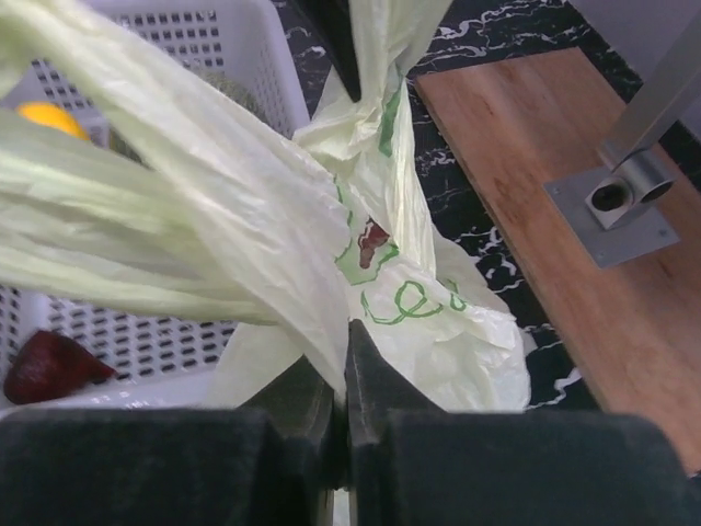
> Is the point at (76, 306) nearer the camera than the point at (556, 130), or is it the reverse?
point at (76, 306)
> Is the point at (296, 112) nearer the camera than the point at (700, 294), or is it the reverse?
point at (296, 112)
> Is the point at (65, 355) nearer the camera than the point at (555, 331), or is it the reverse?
point at (65, 355)
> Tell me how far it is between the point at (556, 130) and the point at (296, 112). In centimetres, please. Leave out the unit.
30.2
